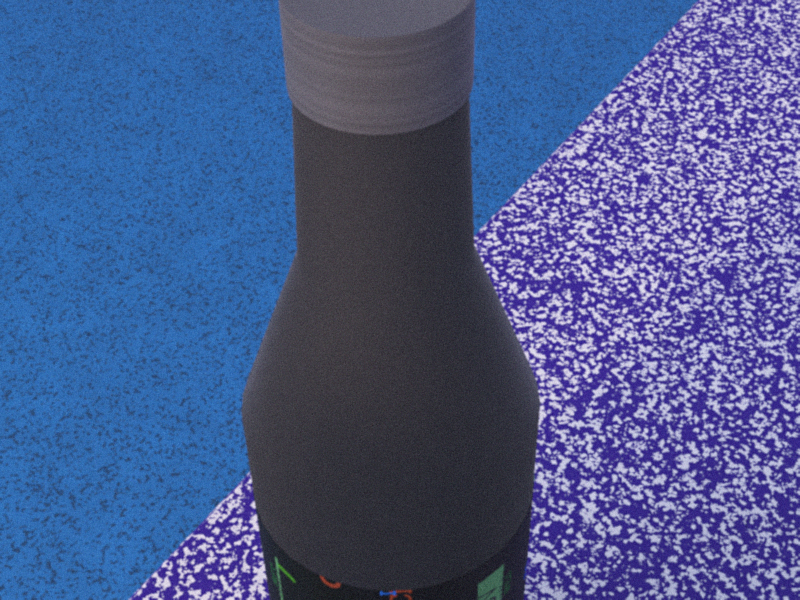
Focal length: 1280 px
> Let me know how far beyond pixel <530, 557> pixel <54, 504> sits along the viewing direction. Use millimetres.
Just about 1198 mm.
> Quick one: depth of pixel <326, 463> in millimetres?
I'd say 233 mm.
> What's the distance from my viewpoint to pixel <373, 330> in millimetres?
Approximately 220 mm.
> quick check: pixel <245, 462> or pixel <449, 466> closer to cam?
Closer: pixel <449, 466>
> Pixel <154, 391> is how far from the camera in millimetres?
That's 1728 mm.
